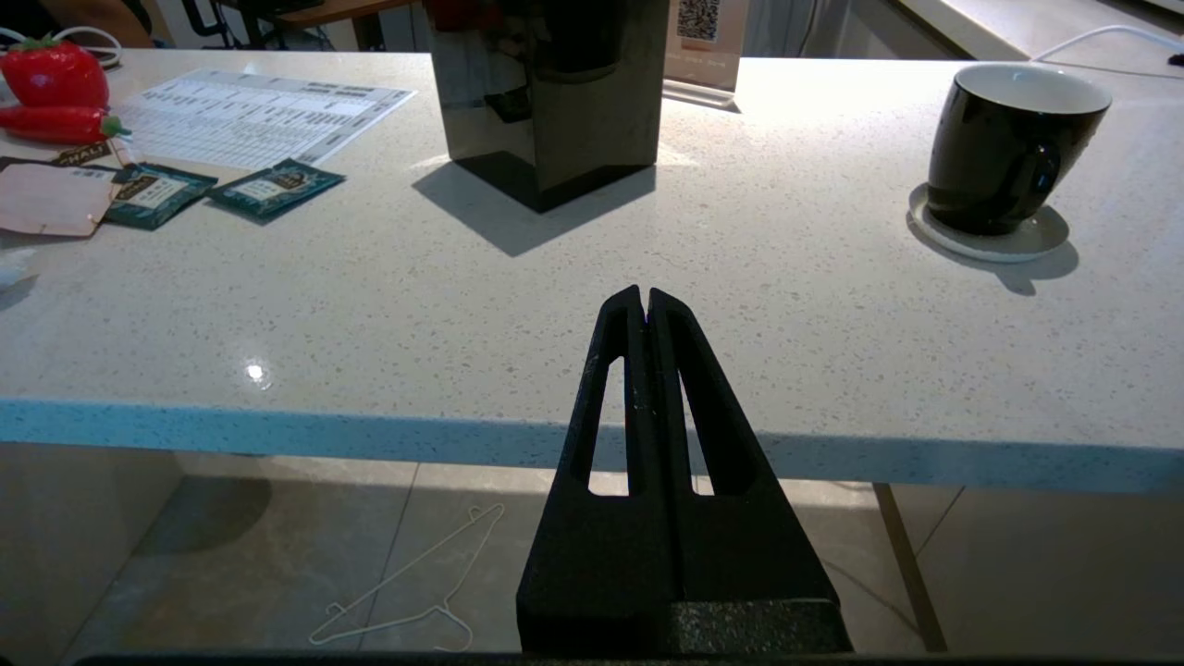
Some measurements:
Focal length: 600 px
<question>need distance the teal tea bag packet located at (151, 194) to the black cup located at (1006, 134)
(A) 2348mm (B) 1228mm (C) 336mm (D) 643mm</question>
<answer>(D)</answer>
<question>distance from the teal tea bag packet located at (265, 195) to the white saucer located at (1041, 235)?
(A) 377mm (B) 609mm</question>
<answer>(B)</answer>
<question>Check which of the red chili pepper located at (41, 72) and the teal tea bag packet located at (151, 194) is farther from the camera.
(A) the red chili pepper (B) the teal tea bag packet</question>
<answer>(A)</answer>
